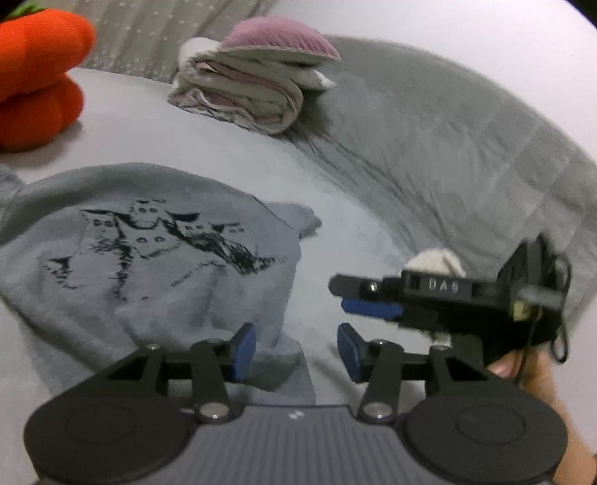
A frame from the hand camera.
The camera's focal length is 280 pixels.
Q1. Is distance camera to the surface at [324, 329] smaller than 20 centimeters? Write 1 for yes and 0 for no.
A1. 0

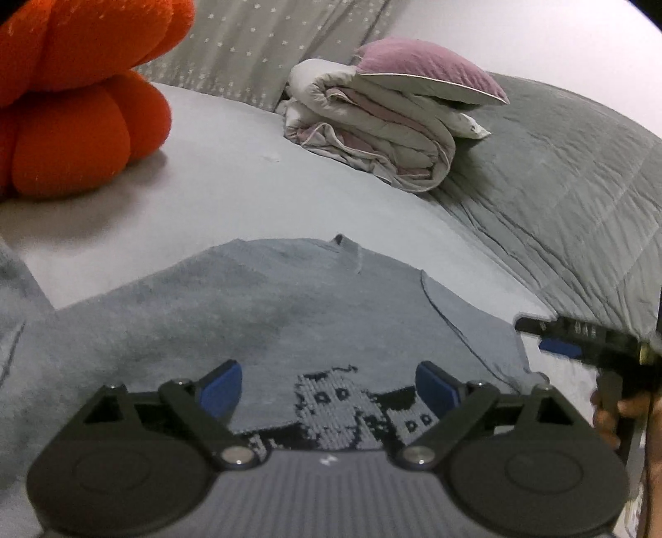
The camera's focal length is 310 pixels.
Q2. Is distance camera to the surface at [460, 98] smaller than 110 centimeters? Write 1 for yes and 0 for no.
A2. 1

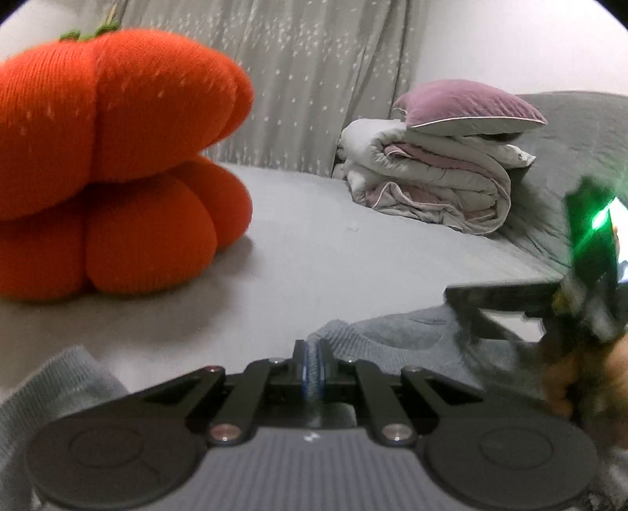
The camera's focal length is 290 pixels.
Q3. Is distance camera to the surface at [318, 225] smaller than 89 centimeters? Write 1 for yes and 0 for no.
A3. 1

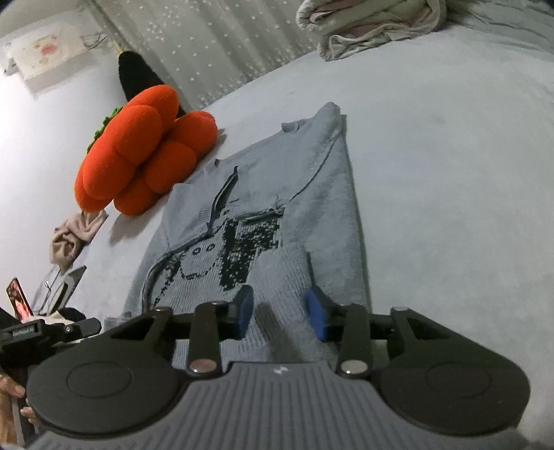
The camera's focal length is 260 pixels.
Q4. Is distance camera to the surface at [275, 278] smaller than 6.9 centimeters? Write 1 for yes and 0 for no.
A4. 0

